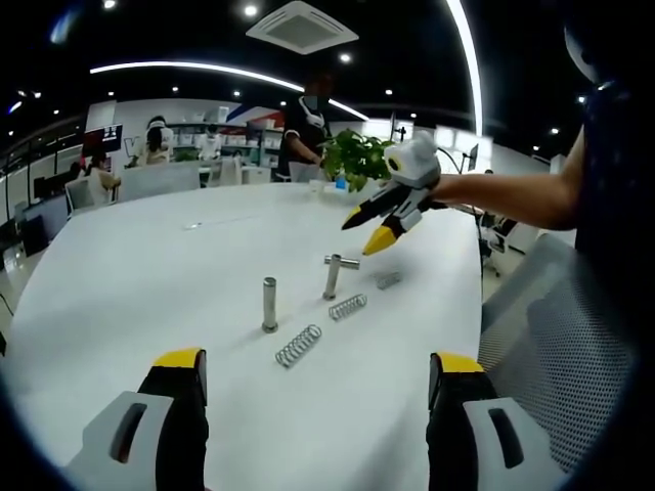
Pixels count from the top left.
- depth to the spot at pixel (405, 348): 201 mm
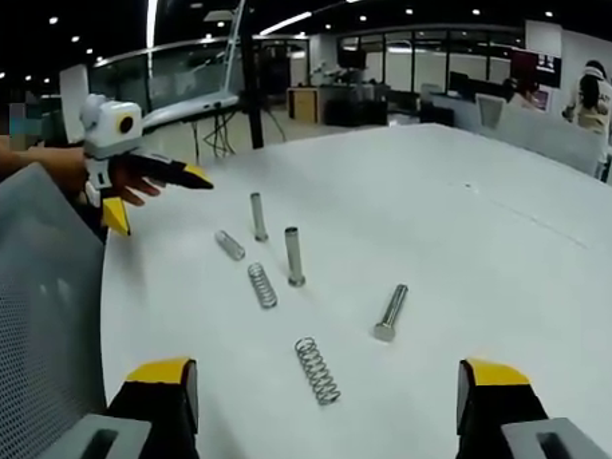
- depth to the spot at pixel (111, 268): 308 mm
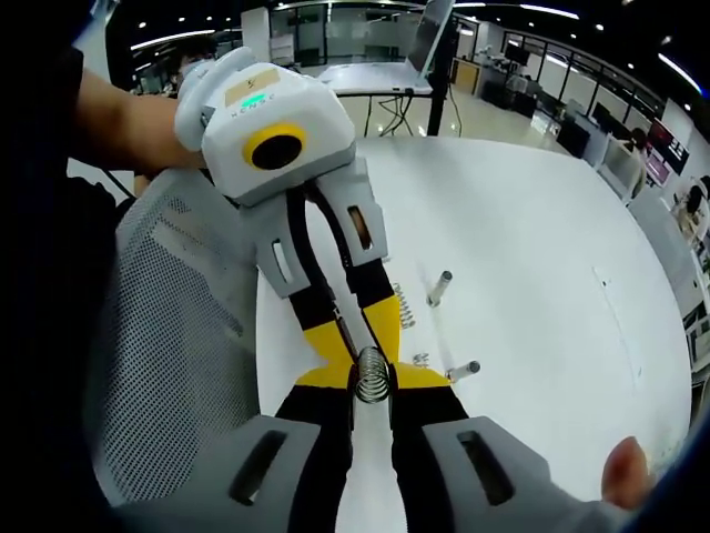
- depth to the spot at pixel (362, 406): 200 mm
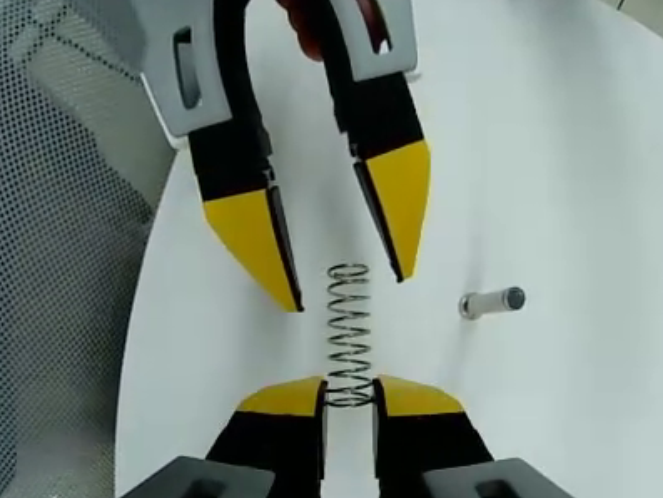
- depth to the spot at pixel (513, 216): 216 mm
